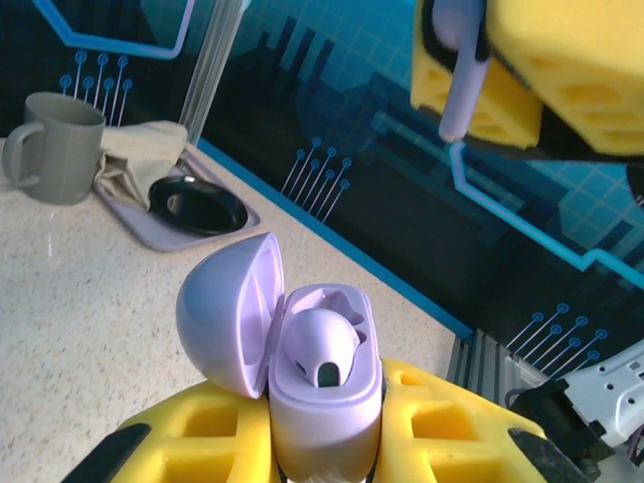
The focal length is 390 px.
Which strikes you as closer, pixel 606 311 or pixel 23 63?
pixel 23 63

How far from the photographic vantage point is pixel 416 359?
0.584 meters

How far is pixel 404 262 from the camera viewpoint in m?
0.767

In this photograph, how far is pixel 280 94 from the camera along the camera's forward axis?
77.0cm

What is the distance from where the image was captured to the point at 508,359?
0.704m

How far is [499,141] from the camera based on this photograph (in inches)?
5.02

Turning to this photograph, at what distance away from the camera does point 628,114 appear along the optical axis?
0.082m

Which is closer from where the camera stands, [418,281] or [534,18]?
[534,18]

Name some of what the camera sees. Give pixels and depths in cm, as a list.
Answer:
- open lavender charging case (317, 393): 6.3 cm

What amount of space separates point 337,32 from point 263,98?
7.60 inches

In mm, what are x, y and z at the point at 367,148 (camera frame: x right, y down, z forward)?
(85, -172, 731)

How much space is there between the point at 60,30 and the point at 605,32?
67.0 centimetres

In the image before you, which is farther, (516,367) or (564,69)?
(516,367)

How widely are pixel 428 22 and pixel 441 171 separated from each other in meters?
0.642

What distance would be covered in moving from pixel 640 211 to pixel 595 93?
0.667 metres

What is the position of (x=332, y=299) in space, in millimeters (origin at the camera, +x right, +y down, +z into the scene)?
(2, 13, 90)

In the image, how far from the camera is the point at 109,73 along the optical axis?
633 millimetres

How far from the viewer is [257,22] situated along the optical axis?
744mm
